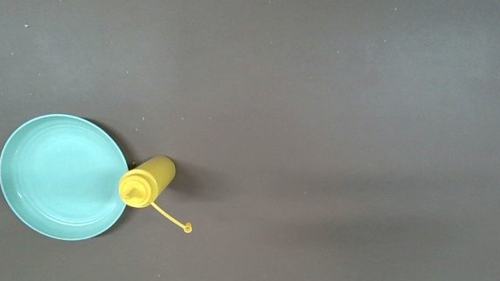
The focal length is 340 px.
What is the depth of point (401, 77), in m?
0.516
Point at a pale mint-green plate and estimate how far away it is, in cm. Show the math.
Position in the image: (62, 168)
Edges: (58, 238), (66, 115)
Apparent size = sqrt((66 - 58)^2 + (238 - 115)^2) = 123 px
Real size: about 19.6 cm
Distance = focal length * real size / apparent size = 340 * 19.6 / 123 = 54.2 cm
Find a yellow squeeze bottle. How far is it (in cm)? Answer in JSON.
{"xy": [142, 185], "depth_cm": 38.9}
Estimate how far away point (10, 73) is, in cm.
50.3
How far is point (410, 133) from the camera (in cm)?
53.5
